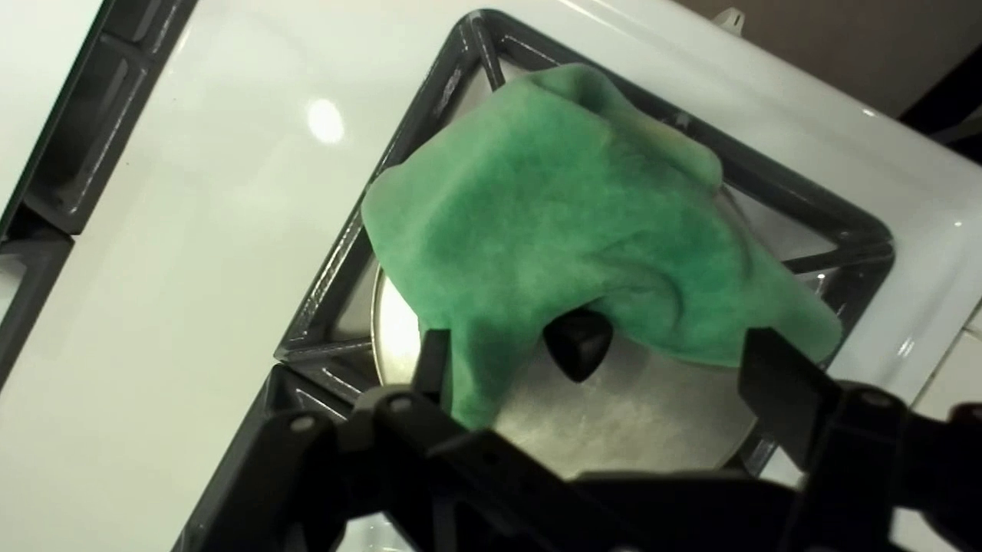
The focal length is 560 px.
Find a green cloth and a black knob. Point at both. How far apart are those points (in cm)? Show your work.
Green cloth: pixel (552, 207), depth ≈ 18.0 cm
Black knob: pixel (579, 346), depth ≈ 18.0 cm
Difference across the image ≈ 4.6 cm
Depth difference = 18.0 - 18.0 = 0.0 cm
Straight-line distance = √(difference across the image² + depth difference²) = √(4.6² + 0.0²) = 4.6 cm
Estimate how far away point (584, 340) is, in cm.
18.0
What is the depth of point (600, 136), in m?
0.176
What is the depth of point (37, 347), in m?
0.343
